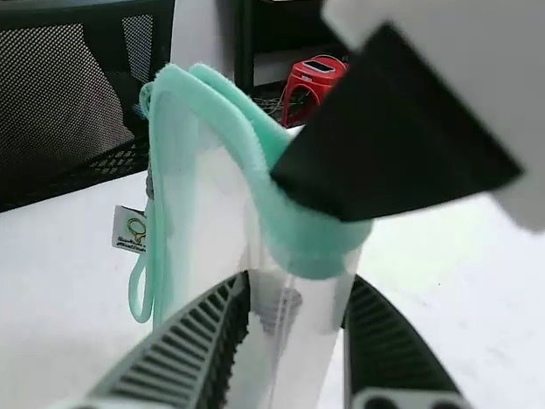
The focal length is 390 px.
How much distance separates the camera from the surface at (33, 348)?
26.7 cm

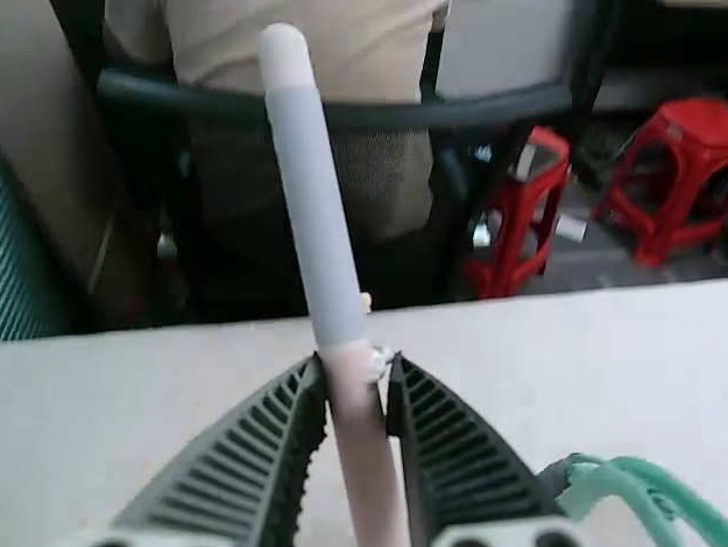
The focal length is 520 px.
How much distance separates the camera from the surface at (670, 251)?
186.2 cm

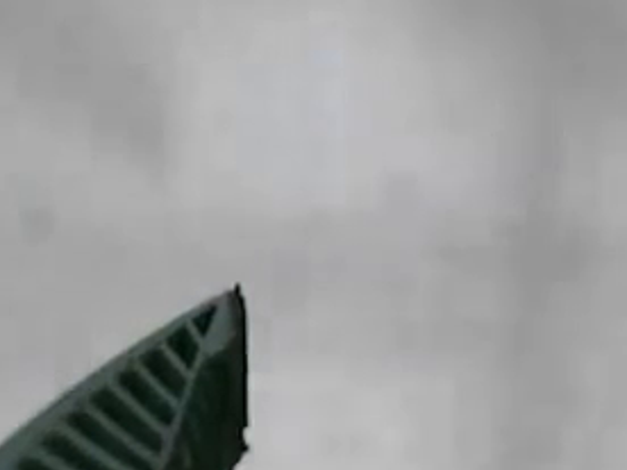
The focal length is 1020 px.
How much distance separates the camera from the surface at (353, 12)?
12.4 cm

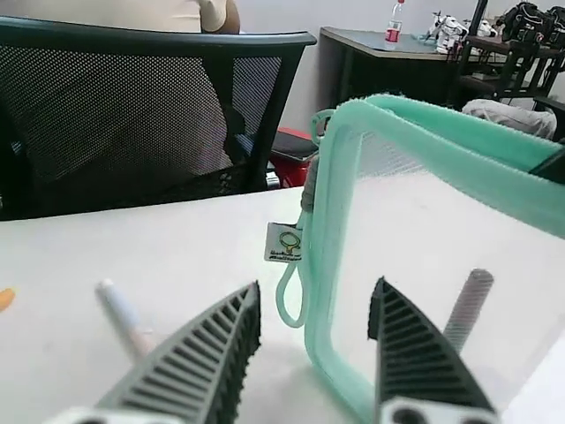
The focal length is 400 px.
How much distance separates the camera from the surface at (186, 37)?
52.8 cm

